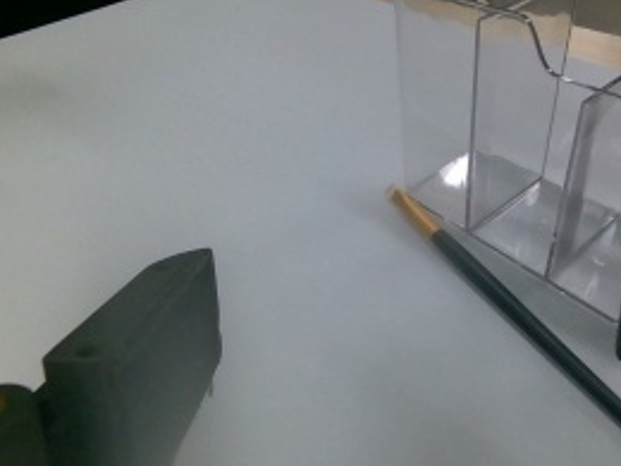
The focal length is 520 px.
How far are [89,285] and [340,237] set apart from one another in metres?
0.114

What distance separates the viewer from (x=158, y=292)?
0.083 metres

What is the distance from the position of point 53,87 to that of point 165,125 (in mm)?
127

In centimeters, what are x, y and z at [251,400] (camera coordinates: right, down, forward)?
(-2.0, 5.9, 18.4)

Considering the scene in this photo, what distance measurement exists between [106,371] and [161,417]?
0.048 feet

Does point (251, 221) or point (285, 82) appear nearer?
point (251, 221)

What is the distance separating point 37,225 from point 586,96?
0.865ft

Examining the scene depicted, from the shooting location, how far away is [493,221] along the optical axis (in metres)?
0.207

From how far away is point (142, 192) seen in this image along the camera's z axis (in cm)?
29.2

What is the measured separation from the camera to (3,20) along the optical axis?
826 millimetres

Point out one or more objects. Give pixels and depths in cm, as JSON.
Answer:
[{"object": "gold ferrule", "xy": [419, 216], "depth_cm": 23.1}]

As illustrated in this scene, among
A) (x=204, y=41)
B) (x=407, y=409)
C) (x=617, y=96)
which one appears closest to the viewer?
(x=617, y=96)

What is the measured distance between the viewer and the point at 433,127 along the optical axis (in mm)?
209

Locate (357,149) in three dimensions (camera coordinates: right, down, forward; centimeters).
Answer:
(2.7, -4.7, 29.2)

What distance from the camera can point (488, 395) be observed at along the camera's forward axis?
0.168 m

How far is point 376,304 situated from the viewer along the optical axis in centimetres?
20.6

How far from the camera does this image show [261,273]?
23.0cm
